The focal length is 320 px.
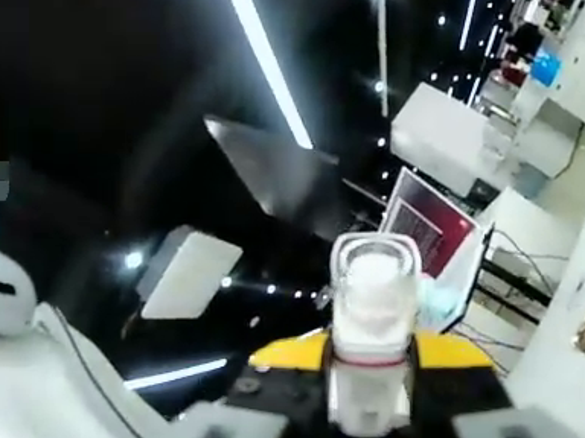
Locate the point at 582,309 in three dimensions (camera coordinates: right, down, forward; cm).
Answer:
(42.9, 15.7, 32.4)

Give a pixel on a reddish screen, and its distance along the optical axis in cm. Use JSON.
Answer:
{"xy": [436, 231], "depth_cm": 72.7}

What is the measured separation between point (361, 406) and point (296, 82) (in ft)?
10.193

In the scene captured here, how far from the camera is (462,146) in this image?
411.1 centimetres

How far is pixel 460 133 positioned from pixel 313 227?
4.082 m

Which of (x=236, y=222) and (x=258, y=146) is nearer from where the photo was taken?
(x=258, y=146)

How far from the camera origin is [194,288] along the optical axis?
9.642 ft

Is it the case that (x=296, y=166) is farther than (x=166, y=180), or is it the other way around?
(x=166, y=180)

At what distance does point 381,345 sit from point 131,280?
3068 millimetres

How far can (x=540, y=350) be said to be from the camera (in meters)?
0.389

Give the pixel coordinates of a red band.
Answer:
(370, 365)

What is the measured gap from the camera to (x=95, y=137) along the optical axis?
178.0 cm

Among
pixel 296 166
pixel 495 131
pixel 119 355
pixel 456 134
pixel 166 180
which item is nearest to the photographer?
pixel 296 166

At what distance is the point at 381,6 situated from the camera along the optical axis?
2799 millimetres

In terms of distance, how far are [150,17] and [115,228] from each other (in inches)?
61.24

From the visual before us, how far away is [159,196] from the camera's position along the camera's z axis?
249.5 cm

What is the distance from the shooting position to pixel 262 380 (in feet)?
0.256

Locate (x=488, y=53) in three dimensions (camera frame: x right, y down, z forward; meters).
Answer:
(3.445, -3.047, 4.446)

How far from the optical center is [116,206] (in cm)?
219.9
